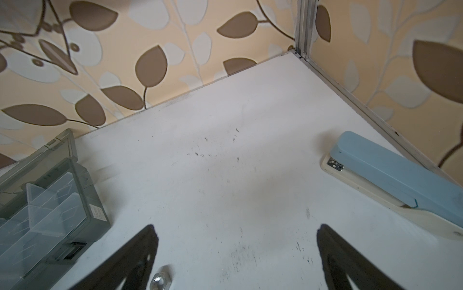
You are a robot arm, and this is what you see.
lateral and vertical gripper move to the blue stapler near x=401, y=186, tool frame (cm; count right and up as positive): [19.1, -3.8]
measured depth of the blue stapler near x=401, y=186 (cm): 18.7
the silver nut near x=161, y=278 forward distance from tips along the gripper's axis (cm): 6.3
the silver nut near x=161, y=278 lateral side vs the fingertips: left
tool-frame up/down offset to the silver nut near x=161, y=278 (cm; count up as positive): -17.8
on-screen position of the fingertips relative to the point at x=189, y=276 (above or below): above
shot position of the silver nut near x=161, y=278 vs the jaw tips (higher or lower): lower
